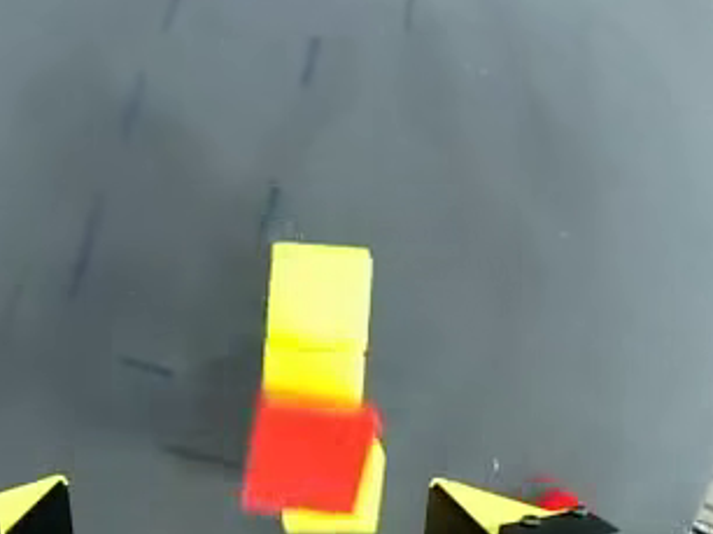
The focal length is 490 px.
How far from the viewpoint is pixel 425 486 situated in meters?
0.241

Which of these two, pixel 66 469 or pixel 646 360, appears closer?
pixel 66 469

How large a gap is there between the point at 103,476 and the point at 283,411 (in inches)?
6.15

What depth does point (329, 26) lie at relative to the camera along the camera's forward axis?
25.3cm

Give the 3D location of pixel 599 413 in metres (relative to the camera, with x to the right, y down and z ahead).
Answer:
(0.153, 0.083, 0.265)

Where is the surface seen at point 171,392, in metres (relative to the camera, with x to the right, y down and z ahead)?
(-0.089, 0.061, 0.221)

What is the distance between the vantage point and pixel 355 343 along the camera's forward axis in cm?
15.0

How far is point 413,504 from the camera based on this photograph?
24.0 centimetres

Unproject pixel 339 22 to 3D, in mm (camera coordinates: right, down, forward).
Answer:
(-4, -138, 254)

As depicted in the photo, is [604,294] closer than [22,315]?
No

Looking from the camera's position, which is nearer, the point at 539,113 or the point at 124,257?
the point at 124,257

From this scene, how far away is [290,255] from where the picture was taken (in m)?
0.148

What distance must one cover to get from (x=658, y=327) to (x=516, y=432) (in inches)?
4.95

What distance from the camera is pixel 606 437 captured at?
266 millimetres

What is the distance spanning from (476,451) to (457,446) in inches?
0.48

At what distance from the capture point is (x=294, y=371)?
145mm

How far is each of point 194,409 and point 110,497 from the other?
0.069 m

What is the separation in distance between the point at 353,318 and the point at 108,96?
18.3 centimetres

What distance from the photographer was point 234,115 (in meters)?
0.238

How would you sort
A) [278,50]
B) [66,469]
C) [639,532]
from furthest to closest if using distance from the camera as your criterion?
[639,532], [278,50], [66,469]

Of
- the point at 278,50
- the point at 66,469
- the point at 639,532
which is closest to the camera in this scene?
the point at 66,469

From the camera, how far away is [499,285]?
257 millimetres

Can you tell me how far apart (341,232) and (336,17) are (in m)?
0.125
